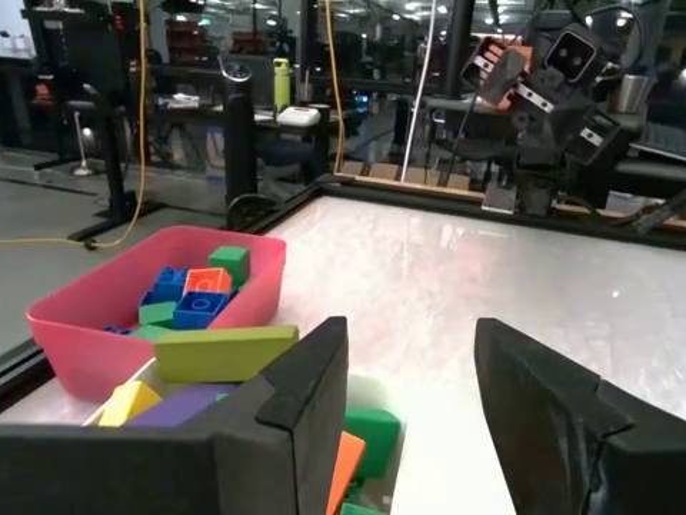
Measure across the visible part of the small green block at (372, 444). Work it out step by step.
True span ≈ 3.2 cm
Edges: (372, 409), (372, 477)
Span in the image = 477 − 409 = 68 px
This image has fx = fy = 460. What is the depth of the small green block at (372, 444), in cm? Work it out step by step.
Distance from the camera = focal length × true span ÷ span in the image = 460 × 3.2 ÷ 68 = 21.6 cm
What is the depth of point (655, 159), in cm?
90.5
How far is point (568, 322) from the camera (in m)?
0.433
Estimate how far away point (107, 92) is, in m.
2.209
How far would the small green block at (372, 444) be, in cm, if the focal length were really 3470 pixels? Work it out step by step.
Distance from the camera = focal length × true span ÷ span in the image = 3470 × 3.2 ÷ 68 = 163.3 cm
